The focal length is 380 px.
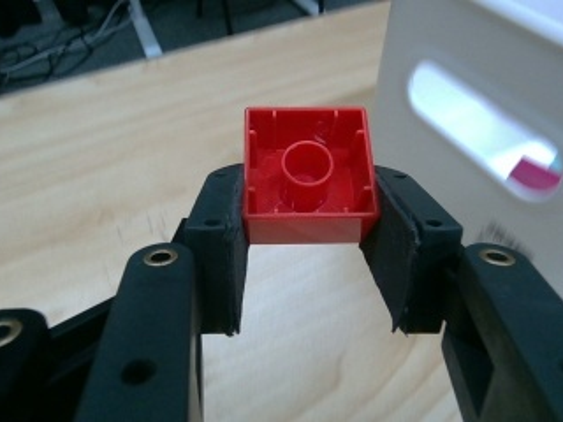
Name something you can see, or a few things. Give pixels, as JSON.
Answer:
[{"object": "red brick", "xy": [308, 176]}]

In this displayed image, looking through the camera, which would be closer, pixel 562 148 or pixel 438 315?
pixel 438 315

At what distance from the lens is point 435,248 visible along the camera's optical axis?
0.078 metres

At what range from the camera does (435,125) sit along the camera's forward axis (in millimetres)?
188

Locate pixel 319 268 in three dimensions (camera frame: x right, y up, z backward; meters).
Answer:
(0.024, -0.036, -0.239)

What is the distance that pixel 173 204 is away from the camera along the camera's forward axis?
0.271 meters

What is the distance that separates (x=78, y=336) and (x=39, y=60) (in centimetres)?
198.9

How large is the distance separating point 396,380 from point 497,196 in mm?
105

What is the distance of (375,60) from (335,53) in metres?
0.042

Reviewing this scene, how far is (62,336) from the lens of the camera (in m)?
0.065

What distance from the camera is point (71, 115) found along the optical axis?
1.104 ft

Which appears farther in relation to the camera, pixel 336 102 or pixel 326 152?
pixel 336 102

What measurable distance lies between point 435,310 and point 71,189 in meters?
0.276

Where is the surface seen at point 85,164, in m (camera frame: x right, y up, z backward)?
(-0.153, 0.037, -0.298)

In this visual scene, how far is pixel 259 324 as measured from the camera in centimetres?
21.7

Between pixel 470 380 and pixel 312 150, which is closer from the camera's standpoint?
pixel 470 380

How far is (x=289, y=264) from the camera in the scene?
24.1 cm

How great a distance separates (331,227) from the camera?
10.2 cm
